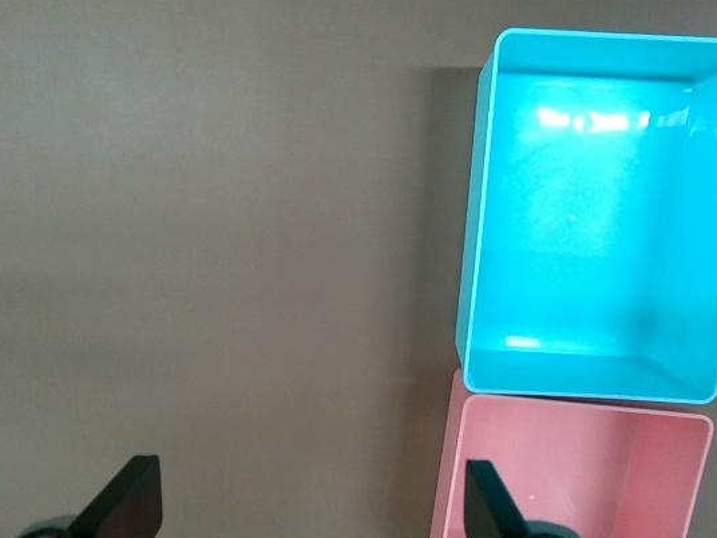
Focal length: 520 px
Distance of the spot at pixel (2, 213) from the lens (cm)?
That's 55.7 cm.
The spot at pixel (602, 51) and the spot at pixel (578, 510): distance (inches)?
I get 20.0 in.
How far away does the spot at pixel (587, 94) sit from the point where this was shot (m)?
Maybe 0.537 m.
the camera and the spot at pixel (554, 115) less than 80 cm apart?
Yep
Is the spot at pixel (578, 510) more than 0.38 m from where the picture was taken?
Yep
